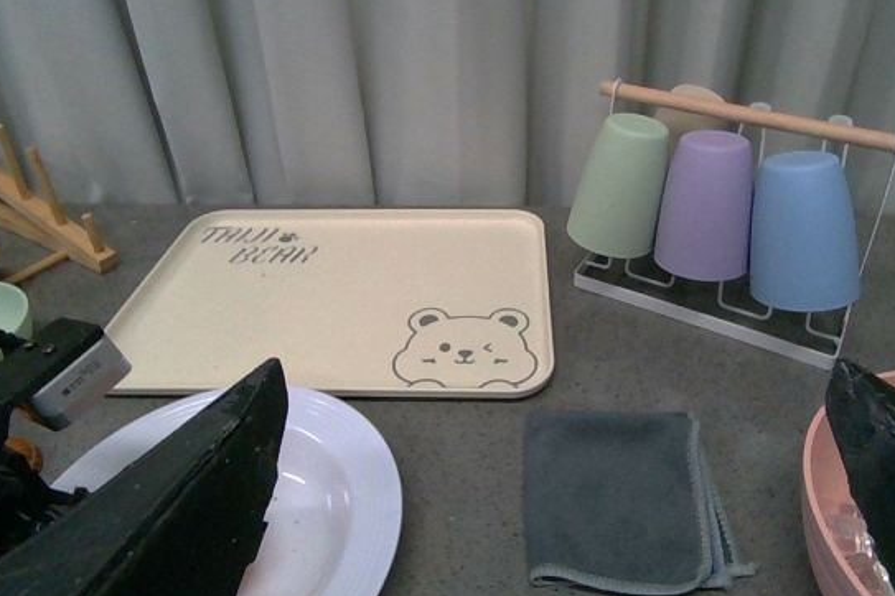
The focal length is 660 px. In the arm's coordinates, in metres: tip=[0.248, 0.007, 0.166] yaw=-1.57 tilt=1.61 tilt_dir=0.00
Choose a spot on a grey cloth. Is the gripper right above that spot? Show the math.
Grey cloth: pixel (623, 509)
Going straight down, the gripper lands: below the picture
Gap right in the picture ≈ 0.065 m
Gap up in the picture ≈ 0.197 m
Picture right, in the arm's axes = (cos(yaw), sin(yaw)) = (cos(-1.57), sin(-1.57)) = (0.001, -1.000)
Picture up, in the arm's axes = (-sin(yaw), cos(yaw)) = (1.000, 0.001)
Move = gap right · picture right + gap up · picture up = 0.065 · (0.001, -1.000) + 0.197 · (1.000, 0.001) = (0.197, -0.065) m
New position = tip + move = (0.248, 0.007) + (0.197, -0.065) = (0.445, -0.058) m
Length of the move = √(0.197² + (-0.065)²) = 0.207 m
Lined up (within 0.02 m)? 0.207 ≥ 0.02, so no
